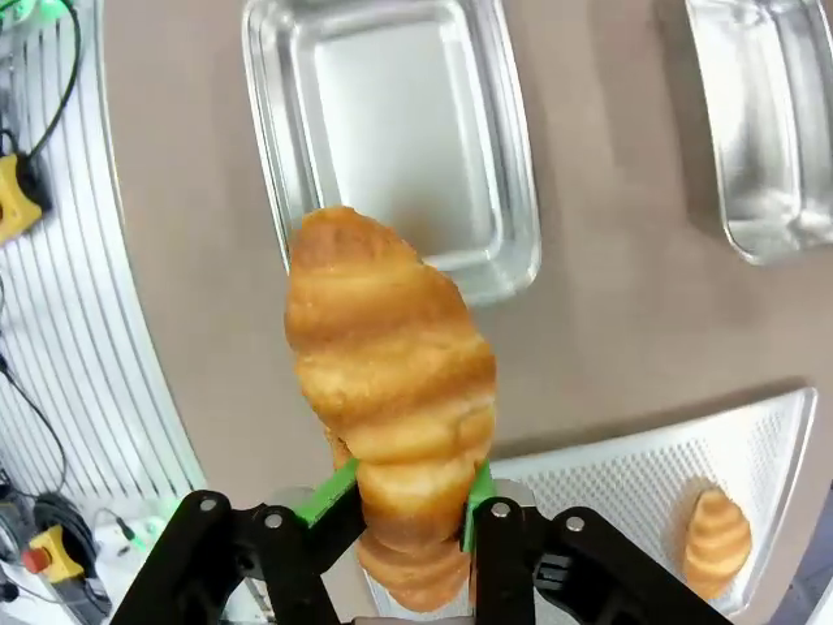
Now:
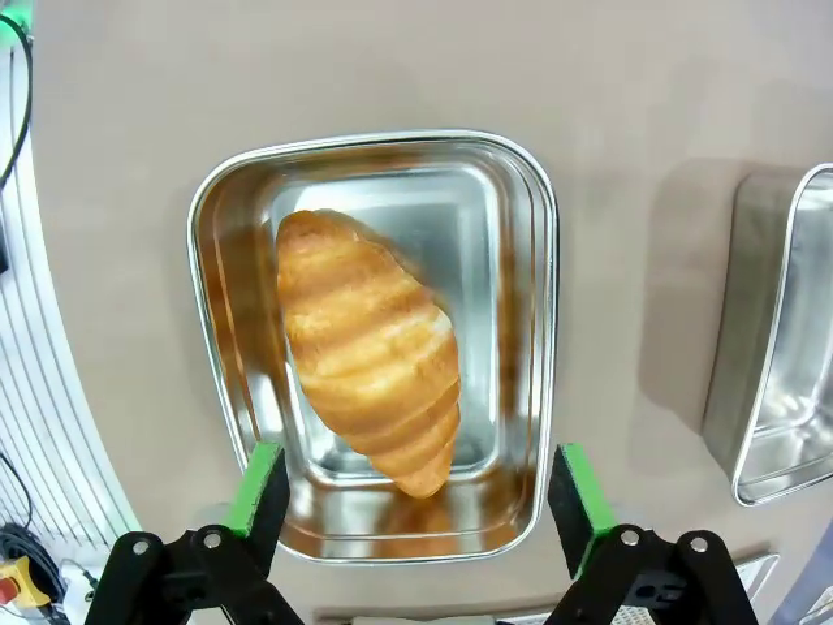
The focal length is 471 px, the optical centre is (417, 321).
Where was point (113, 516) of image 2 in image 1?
[148, 458]
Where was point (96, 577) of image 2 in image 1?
[134, 528]
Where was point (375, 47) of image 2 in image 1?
out of view
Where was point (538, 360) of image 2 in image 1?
[512, 98]
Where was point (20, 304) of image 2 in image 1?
[62, 242]
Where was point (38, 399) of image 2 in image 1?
[76, 336]
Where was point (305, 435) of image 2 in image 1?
hidden
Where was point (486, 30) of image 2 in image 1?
out of view
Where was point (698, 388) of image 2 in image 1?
[676, 173]
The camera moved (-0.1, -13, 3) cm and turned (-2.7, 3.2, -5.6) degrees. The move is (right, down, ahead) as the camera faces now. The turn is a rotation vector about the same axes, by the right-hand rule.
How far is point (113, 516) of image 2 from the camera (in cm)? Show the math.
Match in image 1: (148, 458)
Lens distortion: too large to triangulate
Depth ≈ 45.1 cm
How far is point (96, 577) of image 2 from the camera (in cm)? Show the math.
Match in image 1: (134, 528)
Lens distortion: too large to triangulate
Depth ≈ 43.8 cm
